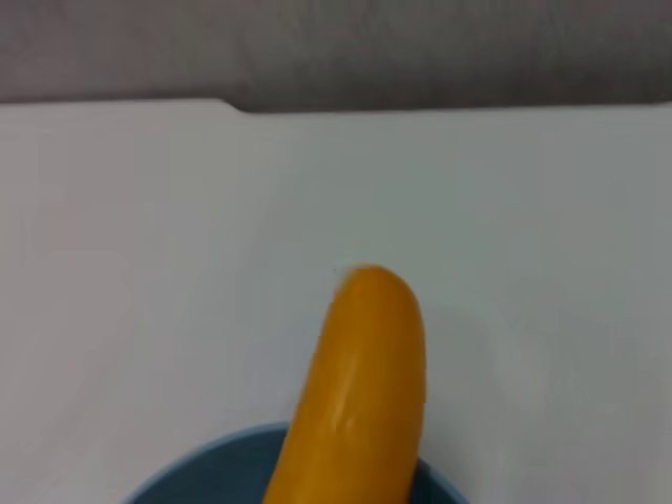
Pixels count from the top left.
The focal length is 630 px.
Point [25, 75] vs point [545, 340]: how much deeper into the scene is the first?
approx. 31.7cm
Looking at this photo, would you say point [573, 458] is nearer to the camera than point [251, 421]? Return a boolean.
true
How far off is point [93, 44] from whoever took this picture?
approx. 57.2cm
